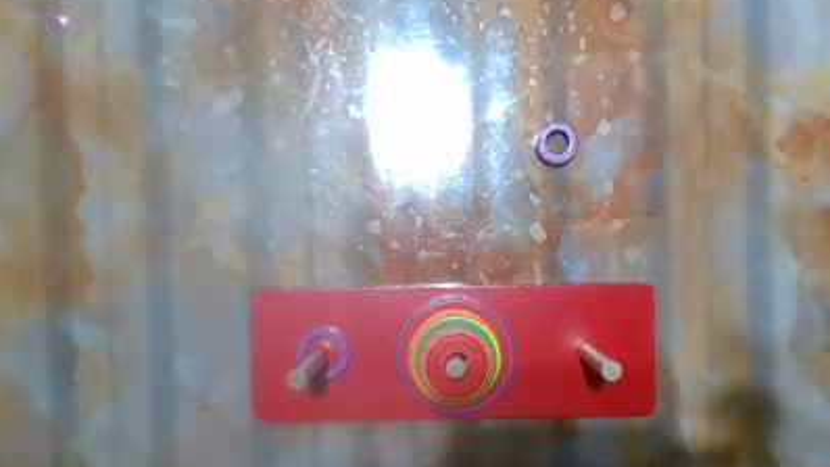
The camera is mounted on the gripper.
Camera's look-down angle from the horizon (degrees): 88
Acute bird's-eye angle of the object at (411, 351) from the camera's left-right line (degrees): 1
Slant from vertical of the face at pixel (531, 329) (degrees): 85
